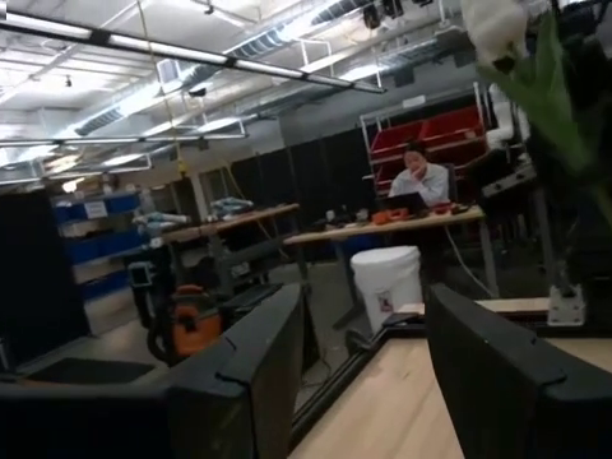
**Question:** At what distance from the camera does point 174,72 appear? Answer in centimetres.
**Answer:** Estimated at 476.4 centimetres.

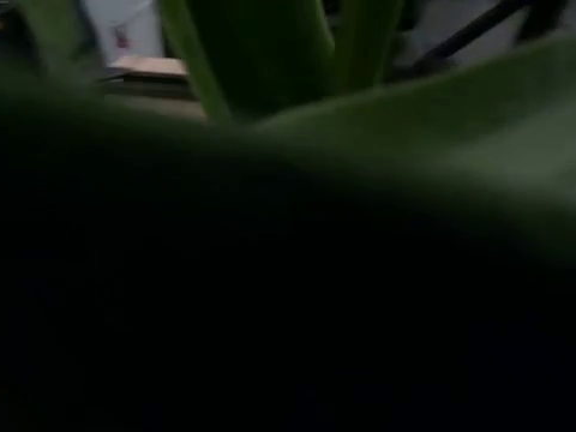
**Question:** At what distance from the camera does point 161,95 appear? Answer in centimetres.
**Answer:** Estimated at 72.4 centimetres.

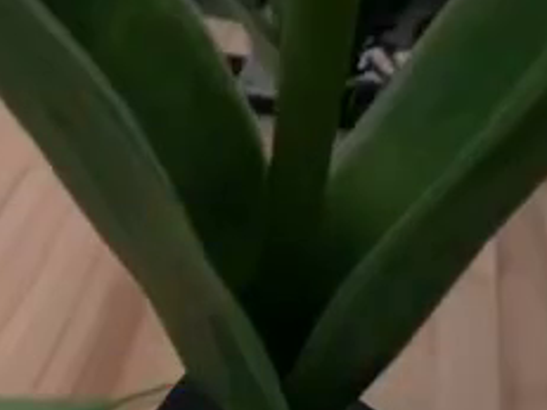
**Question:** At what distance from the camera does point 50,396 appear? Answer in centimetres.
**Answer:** Estimated at 46.7 centimetres.

